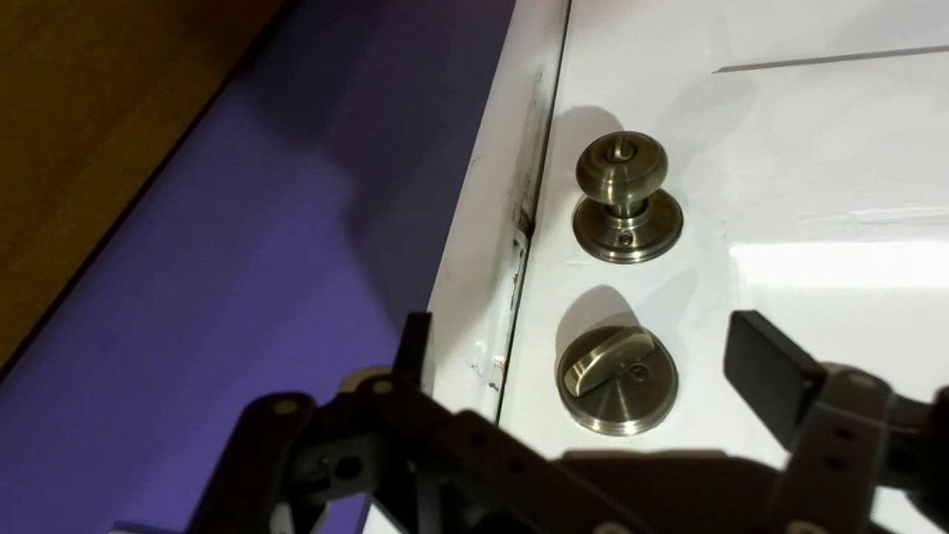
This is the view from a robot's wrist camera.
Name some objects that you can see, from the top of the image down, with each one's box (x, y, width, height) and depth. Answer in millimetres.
1. white door: [500, 0, 449, 467], 360 mm
2. brass door knob: [573, 131, 110, 132], 332 mm
3. brass door knob: [557, 326, 121, 110], 279 mm

